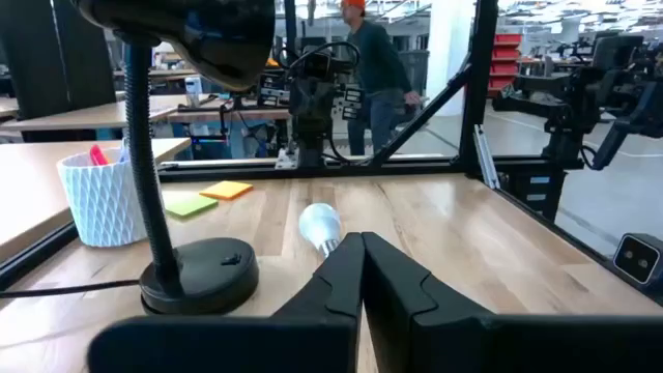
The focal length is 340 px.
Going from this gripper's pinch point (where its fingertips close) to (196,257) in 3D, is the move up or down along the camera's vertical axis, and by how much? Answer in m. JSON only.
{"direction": "down", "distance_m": 0.060}

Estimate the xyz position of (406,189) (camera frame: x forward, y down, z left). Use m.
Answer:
(0.684, 0.000, -0.148)

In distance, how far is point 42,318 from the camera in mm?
344

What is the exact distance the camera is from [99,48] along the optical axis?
8.365ft

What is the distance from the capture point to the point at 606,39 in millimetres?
660

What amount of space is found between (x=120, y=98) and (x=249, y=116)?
164.9 centimetres

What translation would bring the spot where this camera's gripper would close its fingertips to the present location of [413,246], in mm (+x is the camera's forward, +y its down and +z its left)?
(358, 60, -102)

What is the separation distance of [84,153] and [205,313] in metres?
0.342

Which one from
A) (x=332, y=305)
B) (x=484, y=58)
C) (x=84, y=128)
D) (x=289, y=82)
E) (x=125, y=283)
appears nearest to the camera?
(x=332, y=305)

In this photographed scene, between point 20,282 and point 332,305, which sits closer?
point 332,305

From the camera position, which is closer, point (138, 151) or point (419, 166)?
point (138, 151)

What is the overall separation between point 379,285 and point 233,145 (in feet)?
7.370

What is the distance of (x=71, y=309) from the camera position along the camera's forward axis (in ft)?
1.172

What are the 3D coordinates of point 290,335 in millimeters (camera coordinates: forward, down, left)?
(35, 15, 4)

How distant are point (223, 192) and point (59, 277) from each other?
301mm

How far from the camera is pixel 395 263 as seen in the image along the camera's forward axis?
81 mm

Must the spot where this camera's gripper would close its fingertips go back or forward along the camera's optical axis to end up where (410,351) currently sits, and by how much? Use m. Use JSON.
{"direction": "back", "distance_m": 0.049}

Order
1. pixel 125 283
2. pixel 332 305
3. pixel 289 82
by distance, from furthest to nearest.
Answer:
pixel 289 82 → pixel 125 283 → pixel 332 305

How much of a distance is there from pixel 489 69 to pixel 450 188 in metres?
0.262

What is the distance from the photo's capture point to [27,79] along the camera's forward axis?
196.6 centimetres

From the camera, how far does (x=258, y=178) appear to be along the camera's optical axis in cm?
75.4

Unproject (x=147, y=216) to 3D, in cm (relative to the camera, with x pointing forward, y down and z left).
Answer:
(33.8, 2.7, 18.8)

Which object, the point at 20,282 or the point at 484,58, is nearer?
the point at 20,282

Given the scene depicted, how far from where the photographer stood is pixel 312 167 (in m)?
0.759

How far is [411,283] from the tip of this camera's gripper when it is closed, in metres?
0.040

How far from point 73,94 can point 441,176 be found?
2.656 meters

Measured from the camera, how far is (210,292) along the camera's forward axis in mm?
332
